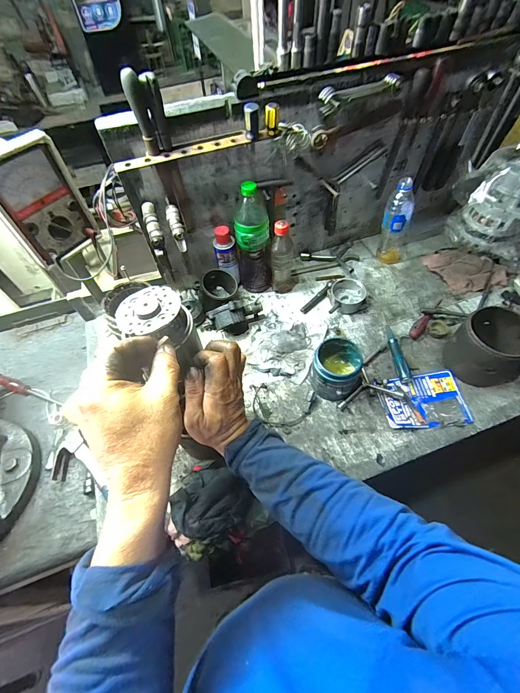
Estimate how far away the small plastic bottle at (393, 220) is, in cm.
76.9
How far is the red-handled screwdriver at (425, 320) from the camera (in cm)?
72.6
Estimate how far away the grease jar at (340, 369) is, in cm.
62.3
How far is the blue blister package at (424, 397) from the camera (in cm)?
62.8
